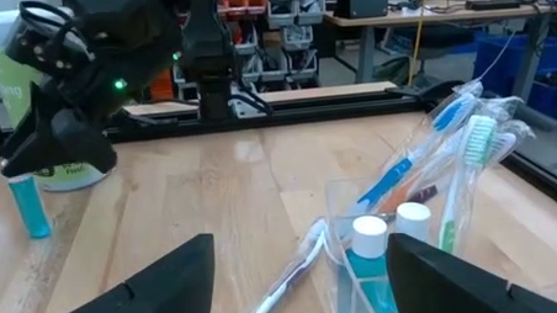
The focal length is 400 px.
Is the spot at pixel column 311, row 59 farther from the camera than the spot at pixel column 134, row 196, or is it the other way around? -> the spot at pixel column 311, row 59
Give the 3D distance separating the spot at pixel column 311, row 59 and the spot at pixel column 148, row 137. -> 67 inches
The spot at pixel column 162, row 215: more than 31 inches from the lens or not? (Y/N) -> N
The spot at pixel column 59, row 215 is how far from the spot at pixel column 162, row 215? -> 5 inches
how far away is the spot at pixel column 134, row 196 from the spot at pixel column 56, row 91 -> 7 inches
